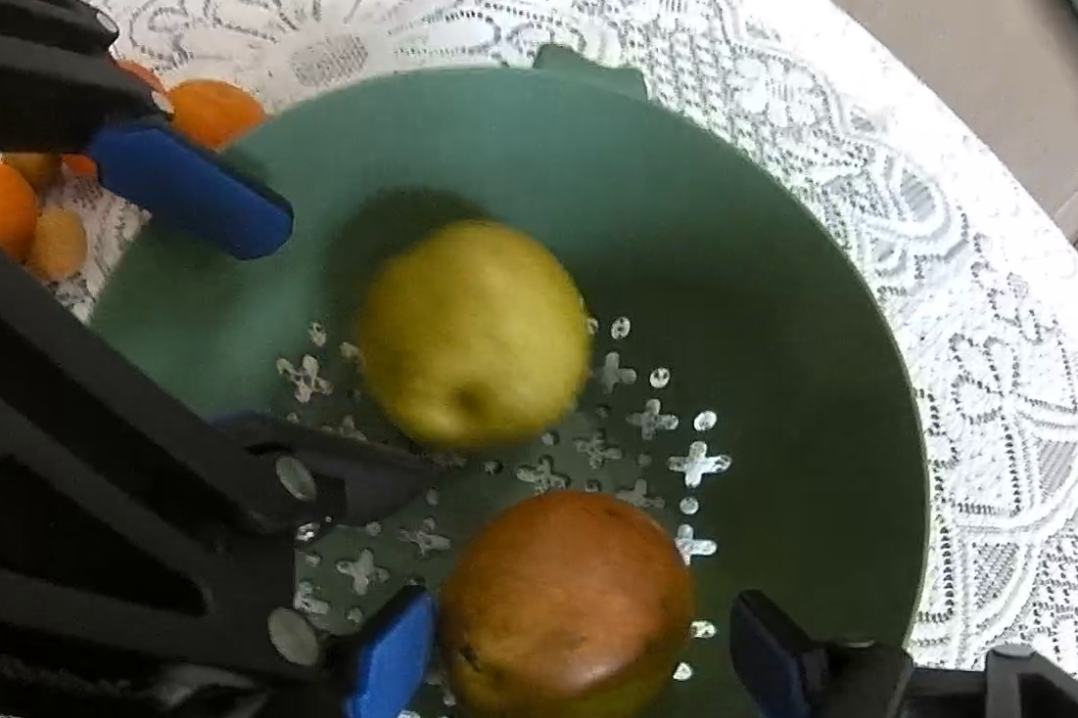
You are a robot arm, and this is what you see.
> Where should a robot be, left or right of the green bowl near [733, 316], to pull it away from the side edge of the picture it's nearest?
Left
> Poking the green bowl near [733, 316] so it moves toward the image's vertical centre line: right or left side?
Right
